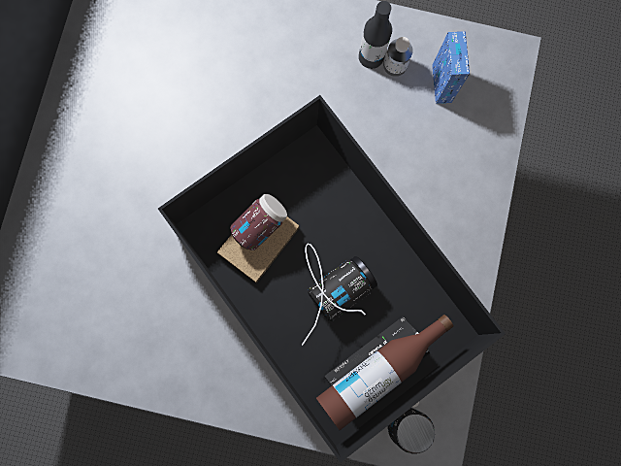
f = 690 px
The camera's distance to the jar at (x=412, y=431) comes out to 135cm.
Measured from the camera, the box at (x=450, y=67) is 142cm away.
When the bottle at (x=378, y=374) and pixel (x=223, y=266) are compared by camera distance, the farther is pixel (x=223, y=266).
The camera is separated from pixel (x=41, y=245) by 151cm.
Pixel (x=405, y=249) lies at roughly 152cm from the camera.
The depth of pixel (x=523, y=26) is 257cm.
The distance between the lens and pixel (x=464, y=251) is 152cm.
